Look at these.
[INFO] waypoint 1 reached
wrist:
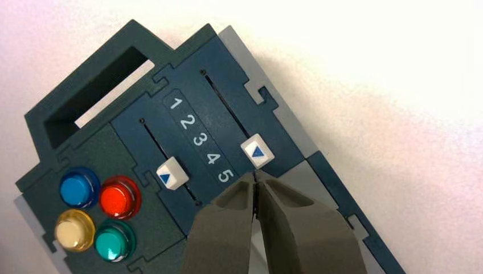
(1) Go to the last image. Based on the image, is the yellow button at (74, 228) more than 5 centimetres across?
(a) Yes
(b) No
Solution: b
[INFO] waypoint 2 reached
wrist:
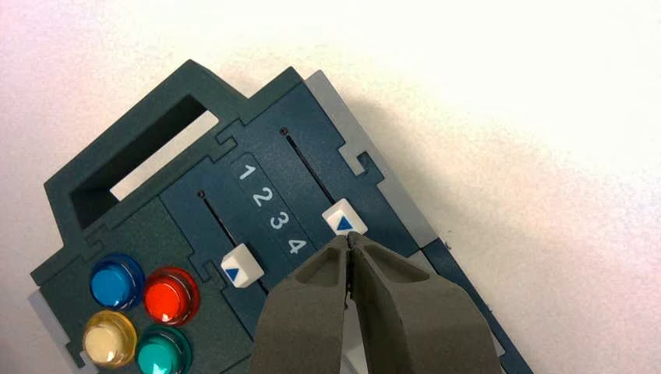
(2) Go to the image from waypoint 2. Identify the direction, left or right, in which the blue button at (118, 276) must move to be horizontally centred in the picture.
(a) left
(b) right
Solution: b
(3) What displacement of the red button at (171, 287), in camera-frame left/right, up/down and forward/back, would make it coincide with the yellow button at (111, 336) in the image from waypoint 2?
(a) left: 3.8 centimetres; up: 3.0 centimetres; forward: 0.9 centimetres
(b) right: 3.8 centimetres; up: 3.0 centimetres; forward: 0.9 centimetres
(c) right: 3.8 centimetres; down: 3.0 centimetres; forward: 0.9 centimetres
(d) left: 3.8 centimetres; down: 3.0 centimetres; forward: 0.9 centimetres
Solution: d
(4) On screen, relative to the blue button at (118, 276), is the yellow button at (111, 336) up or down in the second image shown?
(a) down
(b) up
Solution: a
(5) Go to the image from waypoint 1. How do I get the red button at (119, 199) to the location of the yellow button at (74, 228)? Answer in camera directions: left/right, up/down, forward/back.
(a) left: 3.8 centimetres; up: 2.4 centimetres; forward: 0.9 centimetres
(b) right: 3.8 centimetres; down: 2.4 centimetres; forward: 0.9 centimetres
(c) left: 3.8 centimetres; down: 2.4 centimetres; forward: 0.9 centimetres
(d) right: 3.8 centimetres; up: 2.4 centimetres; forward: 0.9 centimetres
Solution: c
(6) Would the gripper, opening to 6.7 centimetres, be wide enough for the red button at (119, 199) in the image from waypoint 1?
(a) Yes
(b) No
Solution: a
